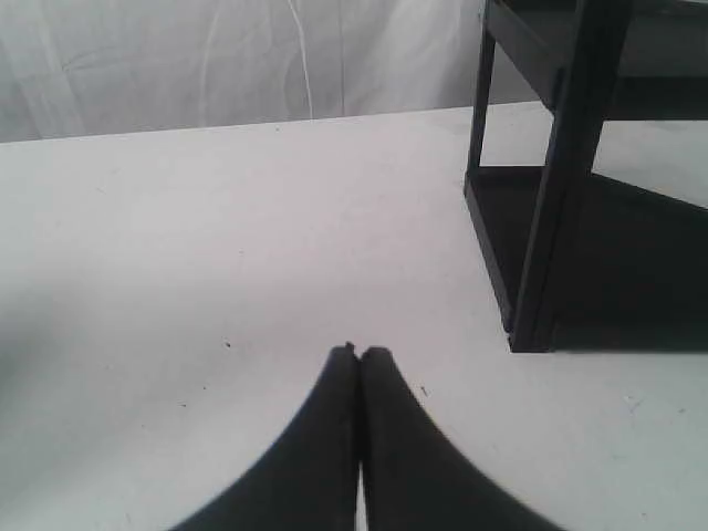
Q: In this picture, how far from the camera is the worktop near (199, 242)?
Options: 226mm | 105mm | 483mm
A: 483mm
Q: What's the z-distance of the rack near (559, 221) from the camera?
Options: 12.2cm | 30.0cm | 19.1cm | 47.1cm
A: 30.0cm
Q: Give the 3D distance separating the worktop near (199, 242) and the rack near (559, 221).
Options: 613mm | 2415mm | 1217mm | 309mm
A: 309mm
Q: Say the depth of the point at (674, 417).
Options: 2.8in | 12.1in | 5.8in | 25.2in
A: 12.1in
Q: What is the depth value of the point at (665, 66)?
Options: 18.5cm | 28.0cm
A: 28.0cm
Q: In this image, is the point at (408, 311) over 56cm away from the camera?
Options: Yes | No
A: No
